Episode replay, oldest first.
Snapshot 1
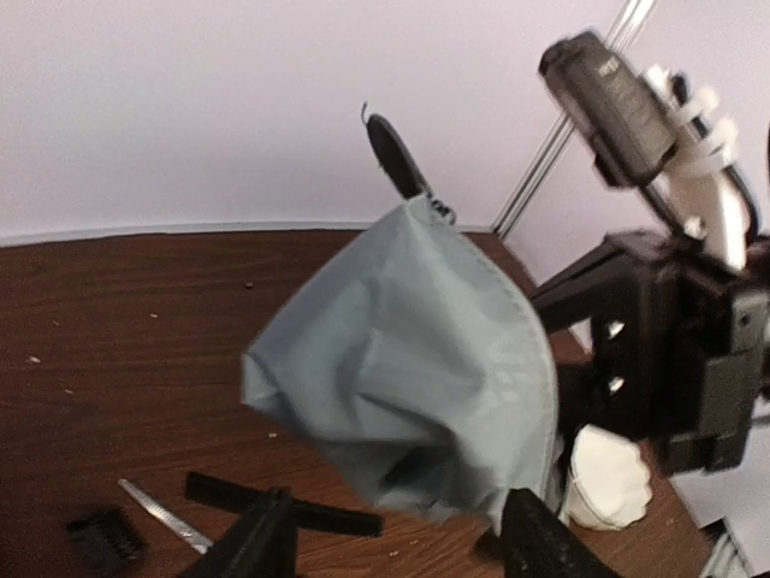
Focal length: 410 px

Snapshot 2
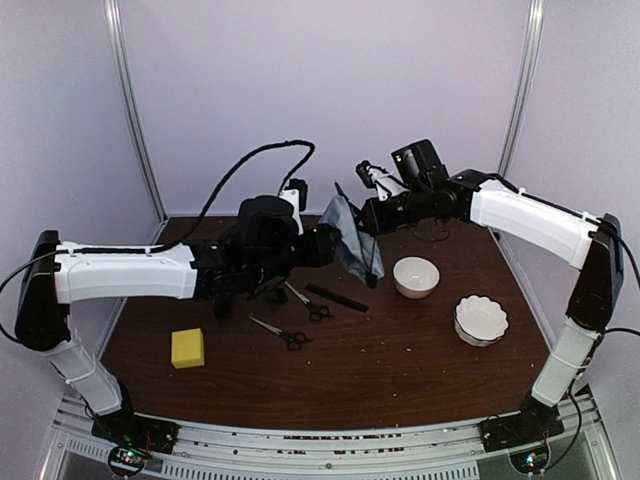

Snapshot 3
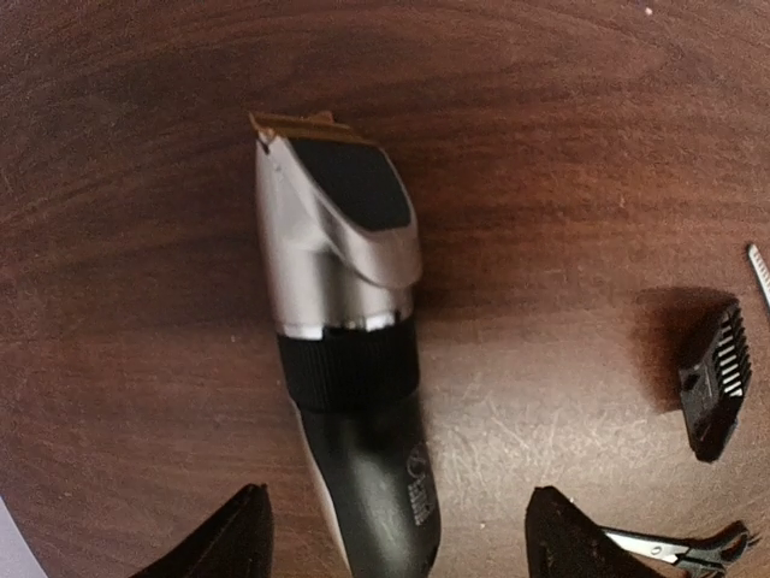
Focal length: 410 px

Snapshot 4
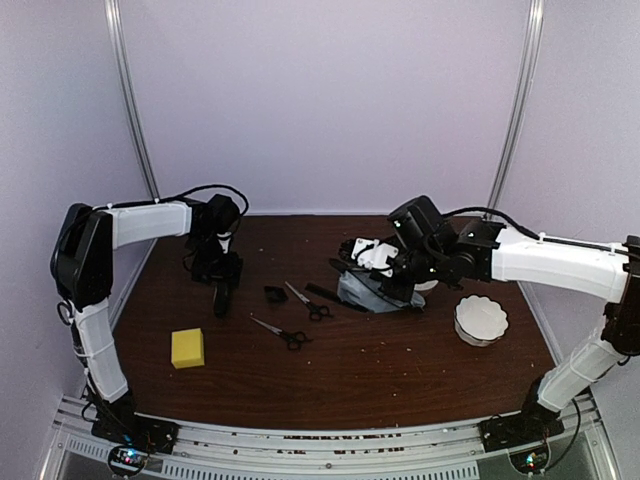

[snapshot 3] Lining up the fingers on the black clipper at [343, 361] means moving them 14 millimeters left and 33 millimeters up.
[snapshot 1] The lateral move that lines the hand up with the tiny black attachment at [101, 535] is 223 millimeters left.
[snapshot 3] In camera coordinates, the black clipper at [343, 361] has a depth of 97 millimeters.
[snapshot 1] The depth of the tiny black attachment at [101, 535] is 215 millimeters.
